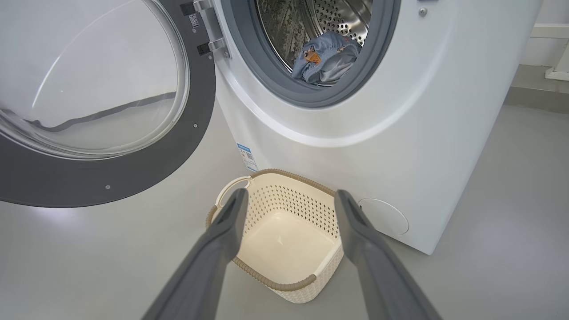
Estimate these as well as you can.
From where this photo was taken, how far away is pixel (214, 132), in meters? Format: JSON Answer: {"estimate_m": 1.04}
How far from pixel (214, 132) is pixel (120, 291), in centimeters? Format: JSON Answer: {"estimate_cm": 71}
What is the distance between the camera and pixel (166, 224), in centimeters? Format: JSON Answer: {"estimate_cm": 65}
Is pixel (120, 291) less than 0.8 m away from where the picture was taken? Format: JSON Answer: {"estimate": true}
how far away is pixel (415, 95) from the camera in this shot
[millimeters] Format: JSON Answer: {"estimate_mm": 265}
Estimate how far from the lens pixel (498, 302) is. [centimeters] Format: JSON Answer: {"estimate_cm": 34}
